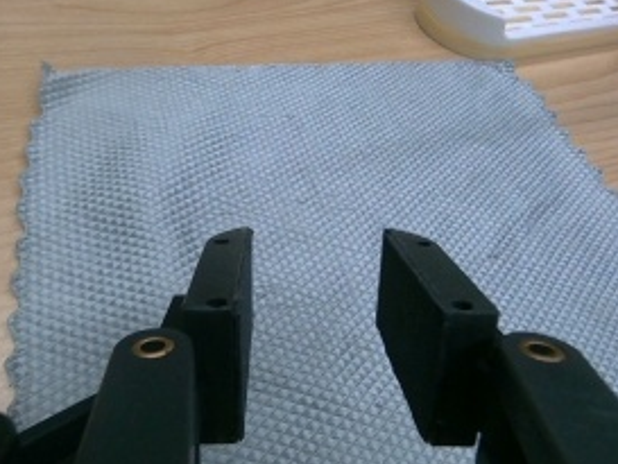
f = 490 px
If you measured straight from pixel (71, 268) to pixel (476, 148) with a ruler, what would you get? ~7.1 in
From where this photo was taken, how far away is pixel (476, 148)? ~9.1 in
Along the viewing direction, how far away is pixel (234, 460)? ~5.1 in
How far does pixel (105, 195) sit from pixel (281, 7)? ~6.3 in
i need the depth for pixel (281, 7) ~10.7 in
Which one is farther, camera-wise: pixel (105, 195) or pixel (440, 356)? Pixel (105, 195)
